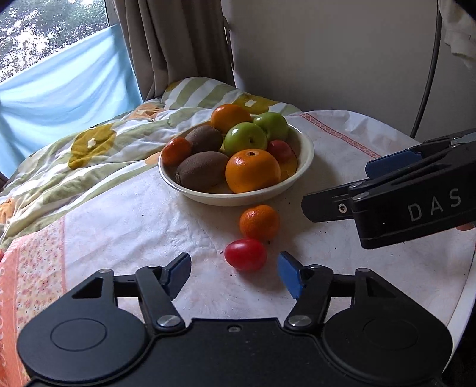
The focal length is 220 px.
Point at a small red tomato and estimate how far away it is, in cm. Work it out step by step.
Pixel: (245, 254)
Edge pixels: (224, 255), (266, 255)
Size in pixels = 266 - 224 = 42 px
Physical size ≈ 3.6 cm
Distance from the camera = focal length · physical size / size in pixels = 220 · 3.6 / 42 = 18.9 cm
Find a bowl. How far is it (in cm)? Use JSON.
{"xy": [300, 143], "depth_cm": 28.8}
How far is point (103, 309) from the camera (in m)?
0.060
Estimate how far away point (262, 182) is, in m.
0.219
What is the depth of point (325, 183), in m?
0.262
